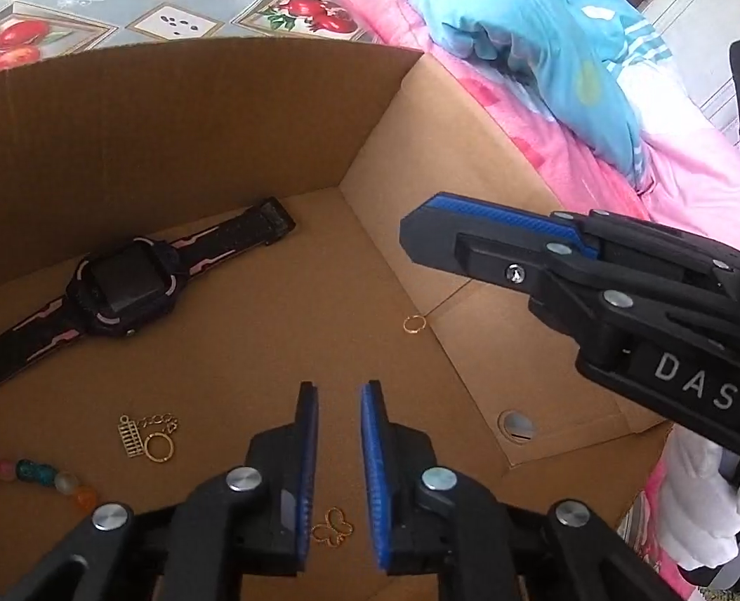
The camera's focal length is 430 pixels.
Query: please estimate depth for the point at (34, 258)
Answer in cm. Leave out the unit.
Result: 15.5
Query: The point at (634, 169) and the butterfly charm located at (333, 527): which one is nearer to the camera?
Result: butterfly charm located at (333, 527)
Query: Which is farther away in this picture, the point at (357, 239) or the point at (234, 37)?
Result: point at (357, 239)
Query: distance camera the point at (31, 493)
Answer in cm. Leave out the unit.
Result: 12.3
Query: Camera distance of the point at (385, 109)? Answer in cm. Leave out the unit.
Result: 22.7
